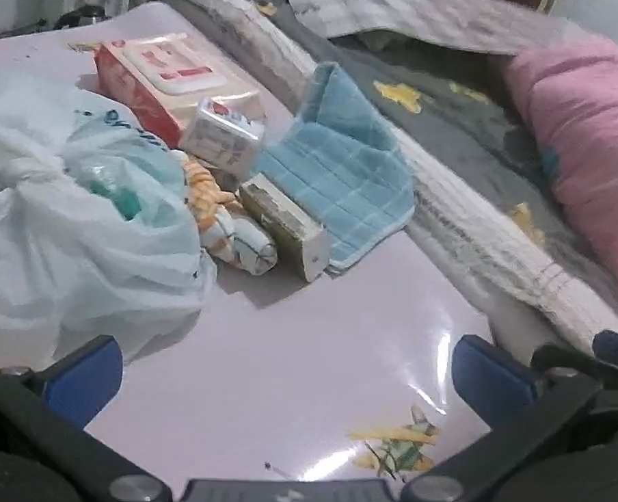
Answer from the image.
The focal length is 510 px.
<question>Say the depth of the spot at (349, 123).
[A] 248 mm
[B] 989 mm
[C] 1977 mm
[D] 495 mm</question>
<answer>[D] 495 mm</answer>
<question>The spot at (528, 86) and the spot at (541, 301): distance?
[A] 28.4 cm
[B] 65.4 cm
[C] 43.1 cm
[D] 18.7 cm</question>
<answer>[C] 43.1 cm</answer>
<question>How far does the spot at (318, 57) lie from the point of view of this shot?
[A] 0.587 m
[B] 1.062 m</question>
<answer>[A] 0.587 m</answer>
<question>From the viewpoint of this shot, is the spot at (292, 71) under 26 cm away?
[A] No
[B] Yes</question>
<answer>[A] No</answer>
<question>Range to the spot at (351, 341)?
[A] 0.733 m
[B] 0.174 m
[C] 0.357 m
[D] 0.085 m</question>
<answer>[C] 0.357 m</answer>
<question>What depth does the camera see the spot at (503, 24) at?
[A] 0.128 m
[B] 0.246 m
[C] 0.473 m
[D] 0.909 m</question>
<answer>[D] 0.909 m</answer>
